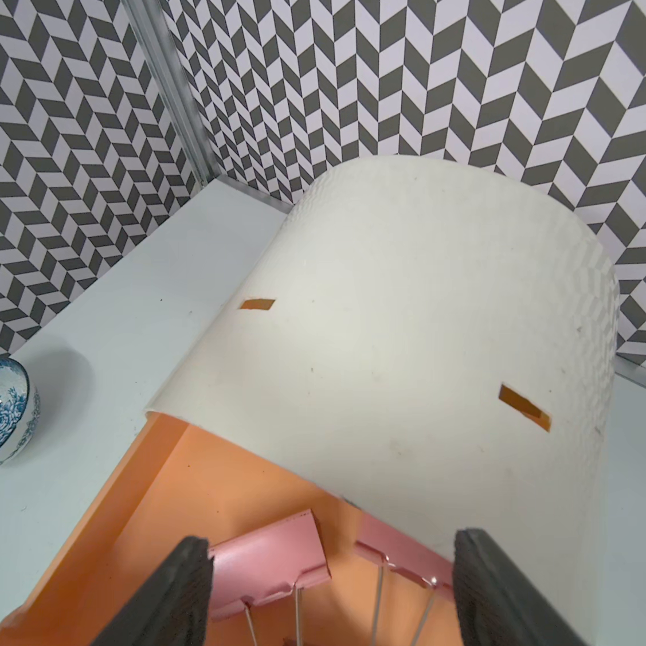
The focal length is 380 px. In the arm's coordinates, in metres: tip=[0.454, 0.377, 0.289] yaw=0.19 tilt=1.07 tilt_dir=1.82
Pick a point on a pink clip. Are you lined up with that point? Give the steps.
Pink clip: pixel (269, 562)
Where the gripper would land, going straight down: (331, 572)
Offset right in the image ~ -0.025 m
Offset up in the image ~ 0.003 m
Image right, in the arm's axes = (cos(yaw), sin(yaw)) = (cos(0.19), sin(0.19)) = (0.982, 0.189)
Image up, in the arm's axes = (-sin(yaw), cos(yaw)) = (-0.189, 0.982)
Move = offset right * image right + offset up * image up = -0.025 * (0.982, 0.189) + 0.003 * (-0.189, 0.982) = (-0.025, -0.002) m
Target = tip + move = (0.454, 0.377) + (-0.025, -0.002) = (0.429, 0.375) m
Length of the move = sqrt((-0.025)**2 + (-0.002)**2) = 0.025 m
Lined up (within 0.02 m)? 0.025 >= 0.02, so no
